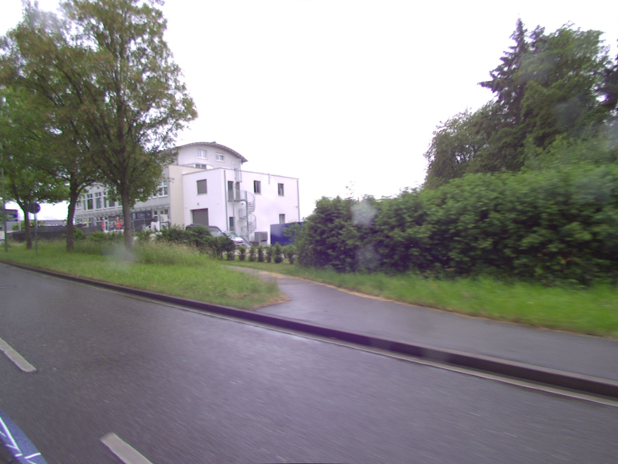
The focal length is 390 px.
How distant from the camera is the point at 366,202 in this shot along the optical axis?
12164mm

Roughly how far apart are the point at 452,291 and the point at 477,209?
10.8 feet

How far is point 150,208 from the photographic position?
160ft

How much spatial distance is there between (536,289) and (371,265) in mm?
4745

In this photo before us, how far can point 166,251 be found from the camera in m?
16.3

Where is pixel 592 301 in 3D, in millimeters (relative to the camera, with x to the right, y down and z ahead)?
(4317, 1023, 5893)

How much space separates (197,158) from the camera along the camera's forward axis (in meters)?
59.7

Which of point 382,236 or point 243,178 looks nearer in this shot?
point 382,236

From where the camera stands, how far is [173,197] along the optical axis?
48.6m

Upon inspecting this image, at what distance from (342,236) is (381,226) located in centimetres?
201

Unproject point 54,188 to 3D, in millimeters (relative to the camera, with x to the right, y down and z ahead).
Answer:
(-18303, -3074, 27634)

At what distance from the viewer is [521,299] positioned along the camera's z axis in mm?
6108

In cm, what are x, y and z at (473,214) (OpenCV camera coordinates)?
(396, -41, 931)

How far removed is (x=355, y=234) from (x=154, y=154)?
38.7 feet

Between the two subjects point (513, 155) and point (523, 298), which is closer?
point (523, 298)

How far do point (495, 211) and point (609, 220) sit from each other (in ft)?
7.56

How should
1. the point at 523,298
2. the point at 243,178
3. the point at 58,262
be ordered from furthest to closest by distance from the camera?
1. the point at 243,178
2. the point at 58,262
3. the point at 523,298

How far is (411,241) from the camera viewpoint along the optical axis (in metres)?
9.99

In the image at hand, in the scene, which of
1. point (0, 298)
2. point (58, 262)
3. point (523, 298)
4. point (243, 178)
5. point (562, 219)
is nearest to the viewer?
point (523, 298)

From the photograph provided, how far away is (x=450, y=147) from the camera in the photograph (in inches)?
2189

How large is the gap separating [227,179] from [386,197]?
36044 mm

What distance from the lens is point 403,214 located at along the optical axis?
10.0 m

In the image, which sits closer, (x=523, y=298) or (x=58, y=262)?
(x=523, y=298)
